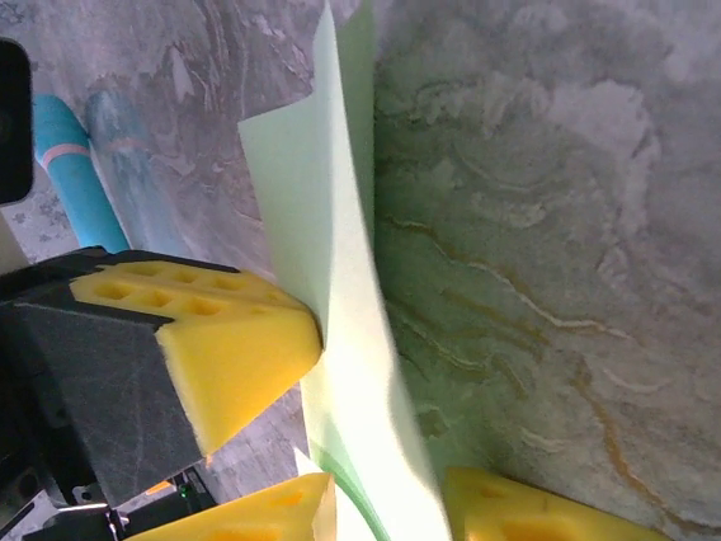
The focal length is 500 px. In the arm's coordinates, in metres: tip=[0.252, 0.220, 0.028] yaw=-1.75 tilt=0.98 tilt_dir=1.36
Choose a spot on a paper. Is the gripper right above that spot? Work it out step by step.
Paper: at (309, 149)
Going straight down, the gripper lands at: (433, 470)
Offset right in the picture ≈ -0.046 m
Offset up in the picture ≈ 0.058 m
Picture right, in the arm's axes = (cos(yaw), sin(yaw)) = (cos(-1.75), sin(-1.75)) = (-0.178, -0.984)
Picture up, in the arm's axes = (-sin(yaw), cos(yaw)) = (0.984, -0.178)
Move = offset right * picture right + offset up * picture up = -0.046 * (-0.178, -0.984) + 0.058 * (0.984, -0.178) = (0.065, 0.035) m
New position = tip + move = (0.252, 0.220) + (0.065, 0.035) = (0.317, 0.255) m
Length of the move = sqrt(0.065^2 + 0.035^2) = 0.074 m
Lined up (within 0.02 m)? 0.074 >= 0.02, so no
